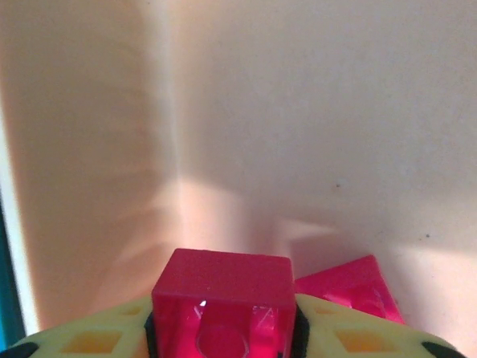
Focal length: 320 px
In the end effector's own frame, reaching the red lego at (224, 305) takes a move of 0.001 m to the left, 0.017 m up and 0.015 m back.
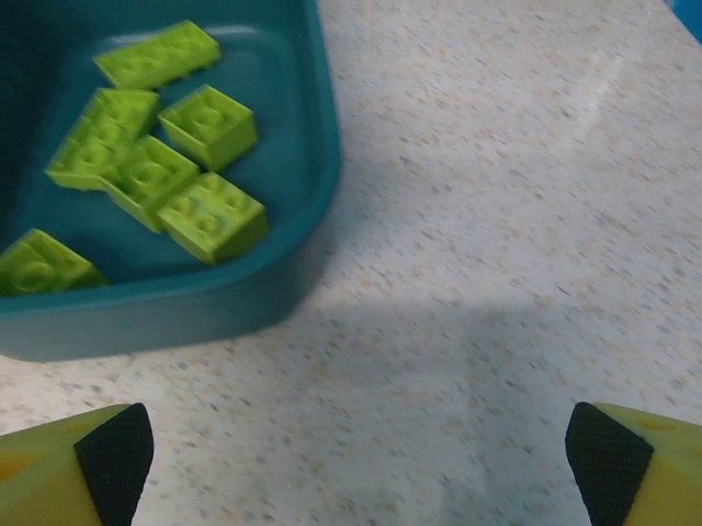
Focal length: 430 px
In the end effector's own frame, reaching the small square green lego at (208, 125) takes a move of 0.074 m to the left, 0.041 m up and 0.155 m forward.
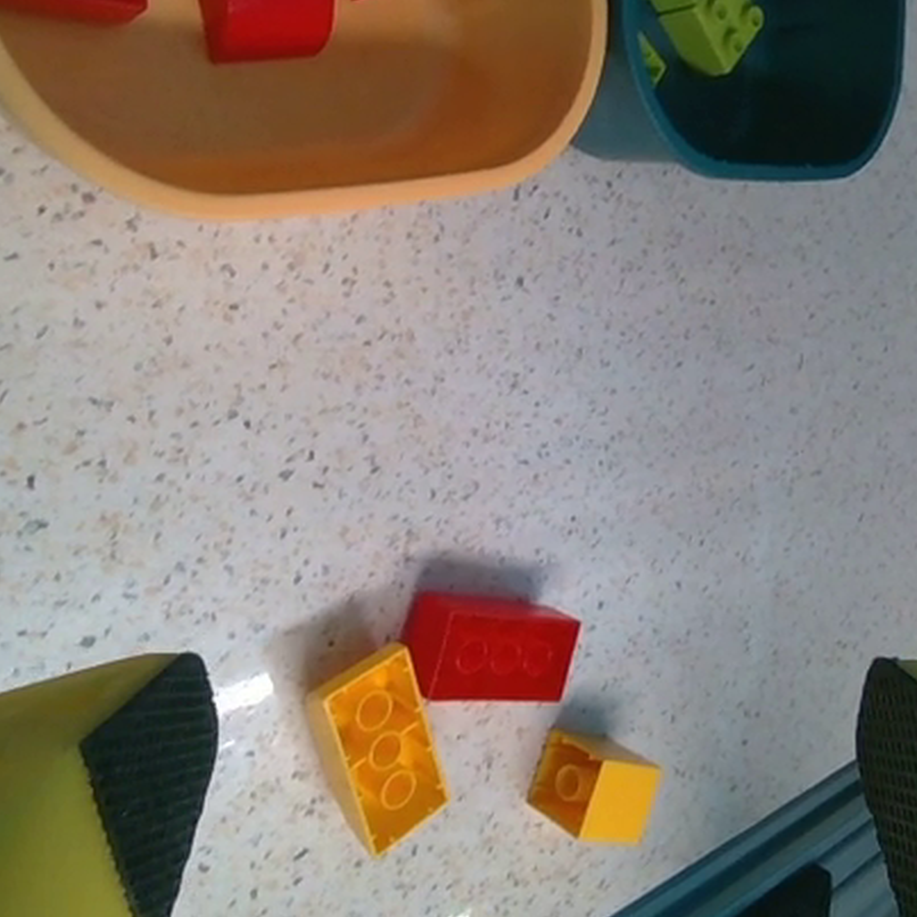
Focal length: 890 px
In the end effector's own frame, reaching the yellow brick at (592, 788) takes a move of 0.023 m to the right, 0.225 m down and 0.165 m forward.
